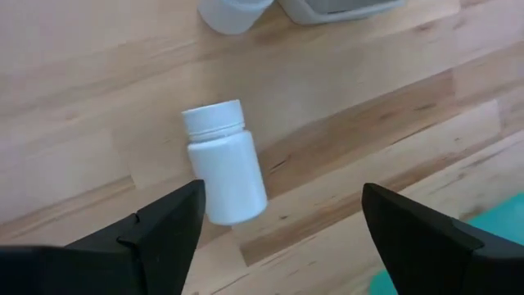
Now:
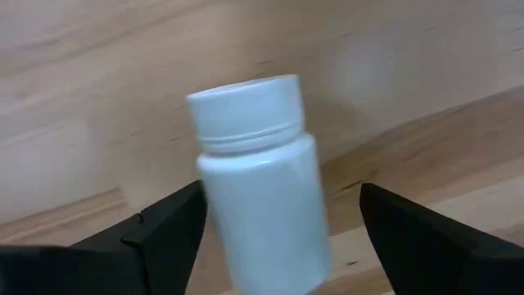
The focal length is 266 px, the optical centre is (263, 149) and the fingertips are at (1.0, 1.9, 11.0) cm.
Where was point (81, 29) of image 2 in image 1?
[112, 76]
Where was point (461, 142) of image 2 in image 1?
[338, 134]
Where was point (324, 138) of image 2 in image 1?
[258, 135]
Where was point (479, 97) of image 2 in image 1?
[343, 108]
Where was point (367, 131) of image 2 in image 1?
[283, 130]
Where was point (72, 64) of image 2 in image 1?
[104, 97]
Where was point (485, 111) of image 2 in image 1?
[347, 116]
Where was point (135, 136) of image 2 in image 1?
[143, 139]
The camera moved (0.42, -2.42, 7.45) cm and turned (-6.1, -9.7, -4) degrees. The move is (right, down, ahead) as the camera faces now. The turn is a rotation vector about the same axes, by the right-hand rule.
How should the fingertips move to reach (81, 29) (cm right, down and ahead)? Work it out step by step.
Same point in image 1: (112, 76)
Lens distortion: small
Without the rotation = (112, 76) rotated by (6.1, 9.7, 4) degrees = (169, 43)
Parallax in x = 169 − 81 = 88 px
Pixels from centre = 169 − 263 = -94 px
Depth = (focal length × move right − pixels from centre × move ahead) ÷ parallax = (266 × 0.42 − (-94) × 7.45) ÷ 88 = (111.72 − (-700.3)) ÷ 88 = 812.02 ÷ 88 = 9.2 cm
Right of the camera = (x − centre x) × depth ÷ focal length = (81 − 263) × 9.2 ÷ 266 = -6.3 cm
Down from the camera = (y − centre y) × depth ÷ focal length = (29 − 149) × 9.2 ÷ 266 = -4.2 cm
Offset = (right, down, depth) − fingertips = (-6.3, -4.2, 9.2) − (1.0, 1.9, 11.0) = (-7.3, -6.1, -1.8) cm
Between the fingers? no
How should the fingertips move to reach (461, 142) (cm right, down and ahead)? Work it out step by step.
Same point in image 1: (338, 134)
Lens distortion: small
Without the rotation = (338, 134) rotated by (6.1, 9.7, 4) degrees = (393, 111)
Parallax in x = 393 − 461 = -68 px
Pixels from centre = 393 − 263 = 130 px
Depth = (focal length × move right − pixels from centre × move ahead) ÷ parallax = (266 × 0.42 − 130 × 7.45) ÷ (-68) = (111.72 − 968.5) ÷ (-68) = -856.78 ÷ (-68) = 12.6 cm
Right of the camera = (x − centre x) × depth ÷ focal length = (461 − 263) × 12.6 ÷ 266 = 9.4 cm
Down from the camera = (y − centre y) × depth ÷ focal length = (142 − 149) × 12.6 ÷ 266 = -0.3 cm
Offset = (right, down, depth) − fingertips = (9.4, -0.3, 12.6) − (1.0, 1.9, 11.0) = (8.4, -2.2, 1.6) cm
Between the fingers? no
